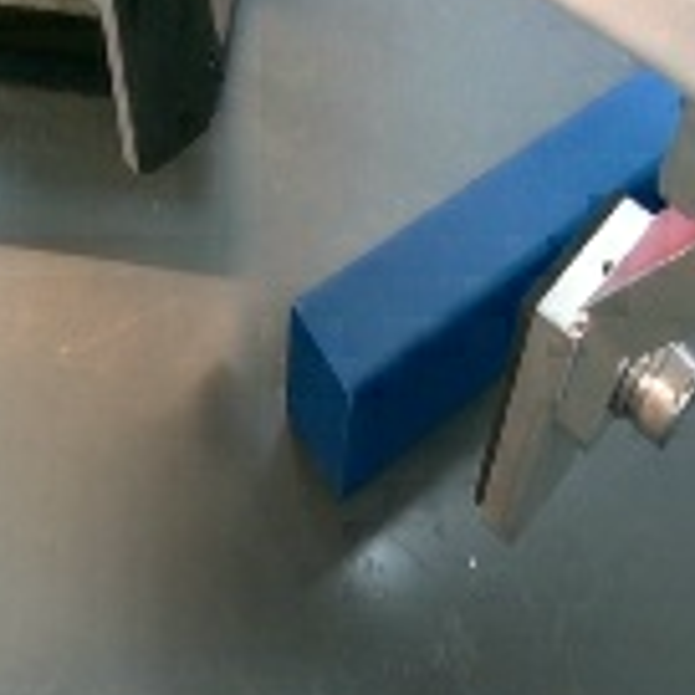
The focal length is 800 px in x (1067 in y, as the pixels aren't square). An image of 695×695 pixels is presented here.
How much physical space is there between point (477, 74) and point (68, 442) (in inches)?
5.61

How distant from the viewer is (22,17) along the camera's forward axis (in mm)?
197

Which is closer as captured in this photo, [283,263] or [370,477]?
[370,477]

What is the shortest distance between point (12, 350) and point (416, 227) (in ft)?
0.32

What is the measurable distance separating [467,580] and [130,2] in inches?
4.33

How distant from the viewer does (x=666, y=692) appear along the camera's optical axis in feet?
0.54

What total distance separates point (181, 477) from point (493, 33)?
0.474 ft

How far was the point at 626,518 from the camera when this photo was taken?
0.18 m

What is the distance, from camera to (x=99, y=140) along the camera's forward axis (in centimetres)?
21.9

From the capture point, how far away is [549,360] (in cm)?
11.2

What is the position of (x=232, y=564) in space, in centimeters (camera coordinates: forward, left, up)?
(16.8, 2.5, -3.5)

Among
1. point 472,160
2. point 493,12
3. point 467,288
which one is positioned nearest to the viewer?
point 467,288

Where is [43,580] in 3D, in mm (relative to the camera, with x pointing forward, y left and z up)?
(162, 64, -37)

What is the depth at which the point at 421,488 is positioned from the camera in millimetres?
180

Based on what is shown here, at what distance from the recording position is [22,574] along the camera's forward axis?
16.2 cm

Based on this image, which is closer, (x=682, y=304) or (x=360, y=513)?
(x=682, y=304)

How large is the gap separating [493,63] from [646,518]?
11.4 centimetres

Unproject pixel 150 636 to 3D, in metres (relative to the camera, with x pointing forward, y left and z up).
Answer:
(0.159, 0.041, -0.045)

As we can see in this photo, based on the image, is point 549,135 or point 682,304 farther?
point 549,135

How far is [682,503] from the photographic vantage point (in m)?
0.18

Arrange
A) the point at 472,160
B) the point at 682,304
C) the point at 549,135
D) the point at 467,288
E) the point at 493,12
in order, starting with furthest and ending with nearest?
the point at 493,12 > the point at 472,160 > the point at 549,135 > the point at 467,288 > the point at 682,304

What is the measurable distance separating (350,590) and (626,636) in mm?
59

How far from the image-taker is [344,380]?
152 millimetres
